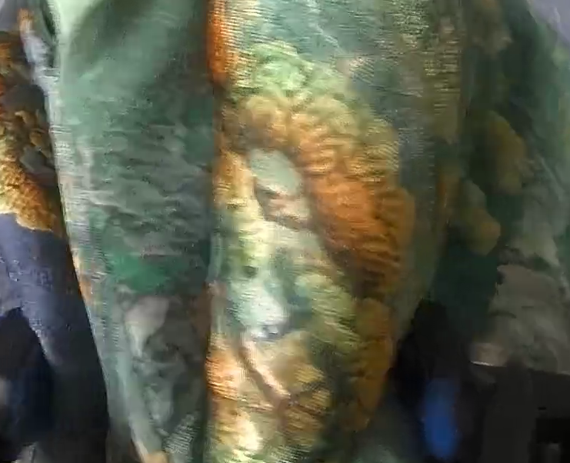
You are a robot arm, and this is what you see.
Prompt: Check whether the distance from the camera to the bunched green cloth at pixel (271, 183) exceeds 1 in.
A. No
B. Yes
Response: B

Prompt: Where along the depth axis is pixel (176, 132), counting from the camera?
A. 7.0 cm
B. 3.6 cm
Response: A

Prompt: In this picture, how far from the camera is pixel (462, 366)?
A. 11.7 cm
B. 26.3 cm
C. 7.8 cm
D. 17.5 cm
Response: C

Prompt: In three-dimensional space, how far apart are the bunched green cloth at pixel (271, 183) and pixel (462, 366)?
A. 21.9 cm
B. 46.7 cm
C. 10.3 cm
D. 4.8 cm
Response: D

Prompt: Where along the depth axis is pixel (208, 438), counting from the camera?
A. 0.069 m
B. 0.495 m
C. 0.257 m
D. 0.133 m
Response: A

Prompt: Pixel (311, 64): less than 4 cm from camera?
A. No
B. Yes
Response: A

